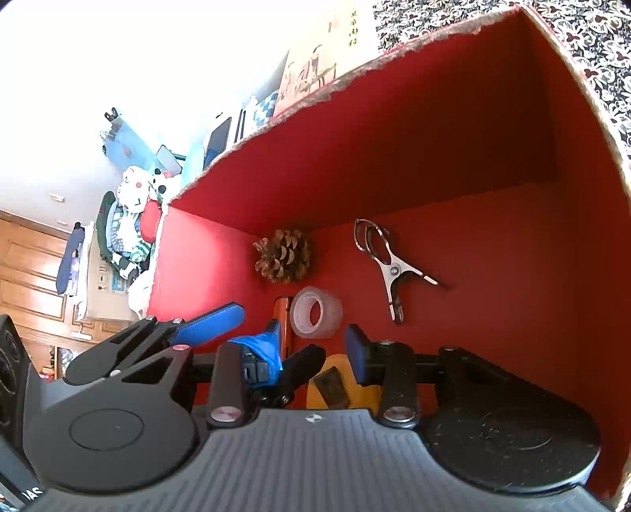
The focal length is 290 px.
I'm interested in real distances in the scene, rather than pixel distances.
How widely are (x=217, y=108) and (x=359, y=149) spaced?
58.1cm

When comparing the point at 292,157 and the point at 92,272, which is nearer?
the point at 292,157

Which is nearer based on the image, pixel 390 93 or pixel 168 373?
pixel 168 373

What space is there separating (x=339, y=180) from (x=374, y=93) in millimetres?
79

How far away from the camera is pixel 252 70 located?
48.5 cm

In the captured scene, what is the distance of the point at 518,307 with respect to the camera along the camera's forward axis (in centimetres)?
13.7

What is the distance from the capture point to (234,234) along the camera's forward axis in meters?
0.290

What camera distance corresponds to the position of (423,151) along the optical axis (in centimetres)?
13.6

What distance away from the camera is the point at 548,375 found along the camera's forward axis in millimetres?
113

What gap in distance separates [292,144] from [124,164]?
31.68 inches

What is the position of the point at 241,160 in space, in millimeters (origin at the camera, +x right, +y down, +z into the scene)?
(-44, -58, 167)

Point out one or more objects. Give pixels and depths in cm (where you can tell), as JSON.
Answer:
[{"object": "clear tape roll", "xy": [316, 317]}, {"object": "metal spring clamp", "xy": [389, 263], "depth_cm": 20.3}]

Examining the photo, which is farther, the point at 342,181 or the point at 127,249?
the point at 127,249

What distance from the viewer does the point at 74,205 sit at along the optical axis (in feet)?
3.723

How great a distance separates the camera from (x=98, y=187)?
3.084 feet

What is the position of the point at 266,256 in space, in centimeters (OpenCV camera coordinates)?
(-4.2, 0.0, 25.6)

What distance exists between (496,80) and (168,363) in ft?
0.492

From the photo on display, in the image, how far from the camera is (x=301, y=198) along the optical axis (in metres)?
0.209
